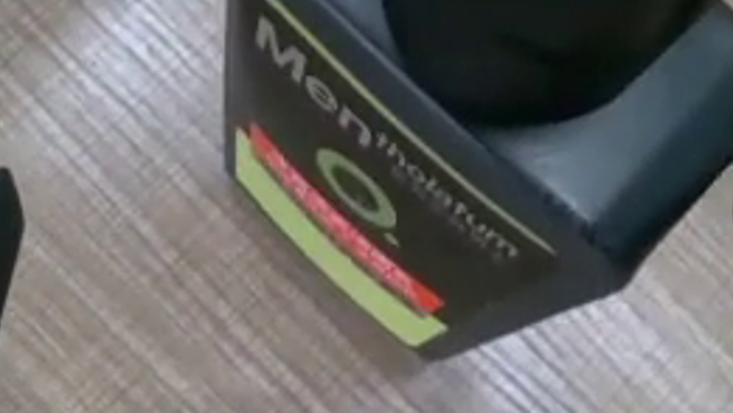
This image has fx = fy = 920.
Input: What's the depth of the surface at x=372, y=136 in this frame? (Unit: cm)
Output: 12.7
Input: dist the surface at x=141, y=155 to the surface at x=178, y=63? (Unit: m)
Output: 0.024
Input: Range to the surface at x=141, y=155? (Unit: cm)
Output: 21.2
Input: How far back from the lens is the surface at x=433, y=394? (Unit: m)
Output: 0.208
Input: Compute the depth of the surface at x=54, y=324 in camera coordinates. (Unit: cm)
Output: 20.2
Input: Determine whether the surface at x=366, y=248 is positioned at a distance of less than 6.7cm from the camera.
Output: No
